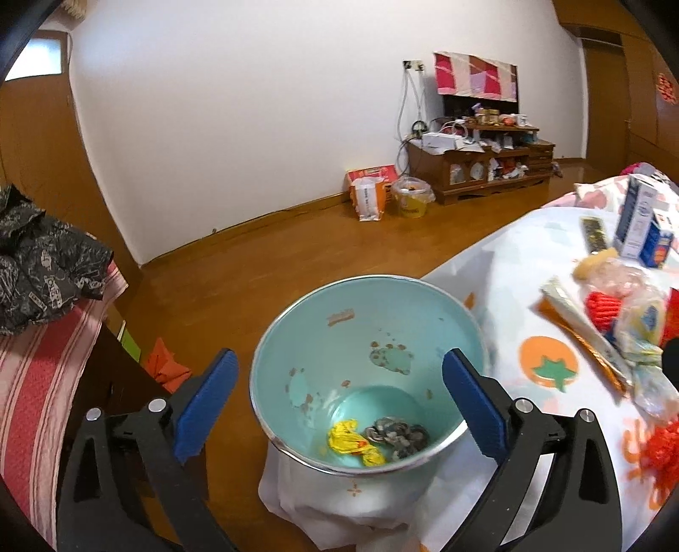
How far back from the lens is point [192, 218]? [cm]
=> 174.0 cm
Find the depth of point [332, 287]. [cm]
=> 30.9 cm
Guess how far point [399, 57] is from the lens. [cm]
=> 139.0 cm
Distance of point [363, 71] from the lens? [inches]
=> 56.0 in
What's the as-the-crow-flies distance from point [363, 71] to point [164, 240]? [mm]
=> 1990 mm
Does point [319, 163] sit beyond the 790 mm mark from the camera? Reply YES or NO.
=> YES
